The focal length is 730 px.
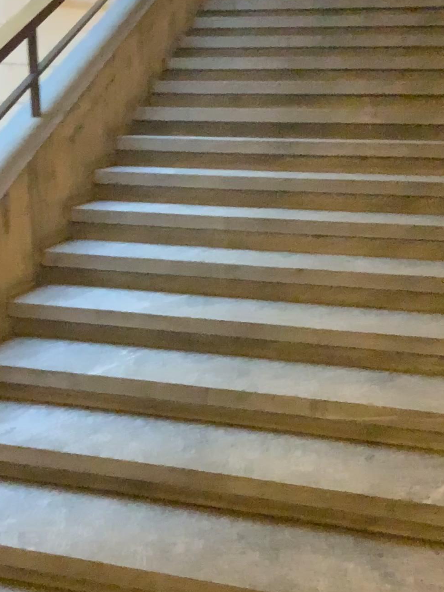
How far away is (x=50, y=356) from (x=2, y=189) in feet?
2.38

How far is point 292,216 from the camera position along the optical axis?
136 inches

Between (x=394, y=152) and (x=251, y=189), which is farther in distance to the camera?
(x=394, y=152)

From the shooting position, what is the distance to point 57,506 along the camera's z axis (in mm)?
2258

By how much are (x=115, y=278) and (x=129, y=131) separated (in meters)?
1.29

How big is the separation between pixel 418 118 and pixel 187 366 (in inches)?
87.1

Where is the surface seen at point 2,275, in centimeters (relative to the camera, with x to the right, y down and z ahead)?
(-90, -9, 295)

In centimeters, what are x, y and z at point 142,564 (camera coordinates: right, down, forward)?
(-22, 75, 199)

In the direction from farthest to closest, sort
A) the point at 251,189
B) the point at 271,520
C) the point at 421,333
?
the point at 251,189
the point at 421,333
the point at 271,520

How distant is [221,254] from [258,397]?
92 cm

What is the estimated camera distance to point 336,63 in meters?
4.68

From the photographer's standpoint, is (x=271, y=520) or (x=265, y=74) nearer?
(x=271, y=520)

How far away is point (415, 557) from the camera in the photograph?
204cm

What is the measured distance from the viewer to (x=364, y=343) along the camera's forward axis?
272 cm

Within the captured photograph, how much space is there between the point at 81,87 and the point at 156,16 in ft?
4.08

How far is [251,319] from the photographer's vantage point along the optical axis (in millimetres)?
2873

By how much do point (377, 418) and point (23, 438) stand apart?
1188 mm

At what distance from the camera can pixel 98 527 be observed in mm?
2148

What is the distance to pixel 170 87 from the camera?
4.53 m

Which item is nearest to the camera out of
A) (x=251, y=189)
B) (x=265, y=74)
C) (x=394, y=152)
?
(x=251, y=189)

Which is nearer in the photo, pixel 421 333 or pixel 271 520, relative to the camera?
pixel 271 520

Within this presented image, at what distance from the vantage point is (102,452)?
7.70 ft

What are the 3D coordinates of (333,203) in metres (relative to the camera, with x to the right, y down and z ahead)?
(0.53, -0.44, 3.51)
